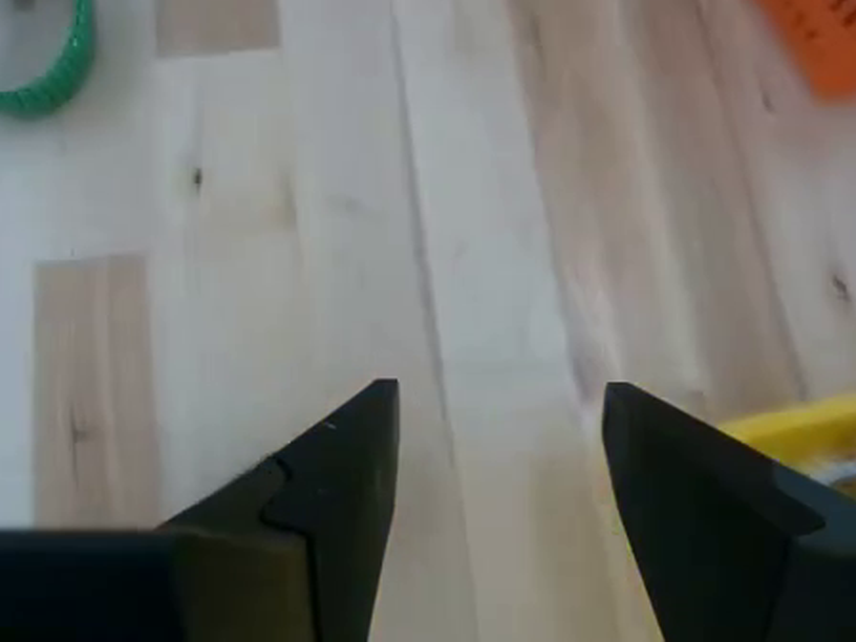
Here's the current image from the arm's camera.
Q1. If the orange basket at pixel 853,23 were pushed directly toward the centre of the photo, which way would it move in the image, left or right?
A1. left

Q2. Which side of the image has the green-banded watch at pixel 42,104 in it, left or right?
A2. left

